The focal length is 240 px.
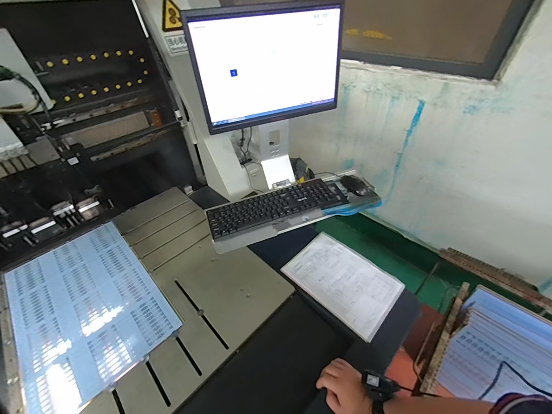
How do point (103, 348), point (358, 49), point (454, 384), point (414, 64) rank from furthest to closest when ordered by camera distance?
point (358, 49) → point (414, 64) → point (454, 384) → point (103, 348)

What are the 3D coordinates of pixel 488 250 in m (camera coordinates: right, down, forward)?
(1.159, 0.238, 1.312)

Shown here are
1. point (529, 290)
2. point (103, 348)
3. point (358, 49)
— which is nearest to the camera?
point (103, 348)

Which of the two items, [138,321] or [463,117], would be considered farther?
[463,117]

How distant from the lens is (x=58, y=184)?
0.855 metres

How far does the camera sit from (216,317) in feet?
2.193

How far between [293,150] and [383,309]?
1.524m

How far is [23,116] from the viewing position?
791 mm

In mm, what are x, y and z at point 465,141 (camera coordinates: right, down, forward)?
(893, -307, 1135)

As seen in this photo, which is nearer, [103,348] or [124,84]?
[103,348]

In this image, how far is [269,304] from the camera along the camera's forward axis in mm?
687

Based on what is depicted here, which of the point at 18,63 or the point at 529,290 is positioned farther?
the point at 529,290

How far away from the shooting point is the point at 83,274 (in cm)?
78.8

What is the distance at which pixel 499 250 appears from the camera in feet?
4.160

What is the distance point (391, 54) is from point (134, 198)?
1.489 m

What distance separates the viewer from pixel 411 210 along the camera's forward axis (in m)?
1.556

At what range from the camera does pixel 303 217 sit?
2.593ft

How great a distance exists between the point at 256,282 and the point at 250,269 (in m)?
0.049

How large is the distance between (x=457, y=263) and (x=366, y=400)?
3.110 ft

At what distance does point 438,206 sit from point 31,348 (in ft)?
5.931

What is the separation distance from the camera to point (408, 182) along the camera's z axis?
4.842ft

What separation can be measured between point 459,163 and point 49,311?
172.9cm

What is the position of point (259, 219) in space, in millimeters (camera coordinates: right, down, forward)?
(-52, 40, 770)
